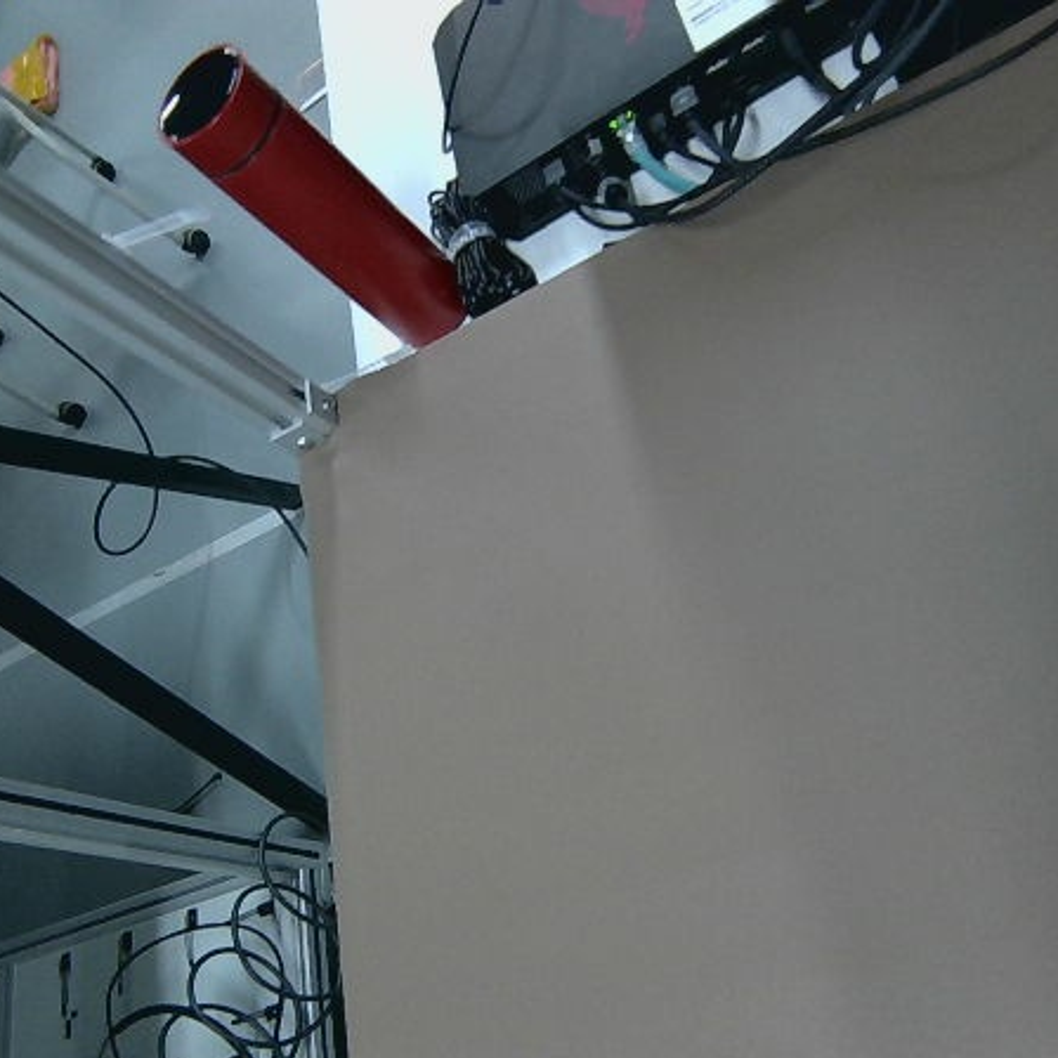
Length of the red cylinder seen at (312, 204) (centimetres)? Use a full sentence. From one end to the other, the red cylinder seen at (312, 204) is roughly 19.6cm.
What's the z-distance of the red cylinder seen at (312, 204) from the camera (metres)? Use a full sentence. The distance from the camera to the red cylinder seen at (312, 204) is 0.581m.
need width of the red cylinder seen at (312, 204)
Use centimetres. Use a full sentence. From the image, the width of the red cylinder seen at (312, 204) is estimated at 5.6cm.
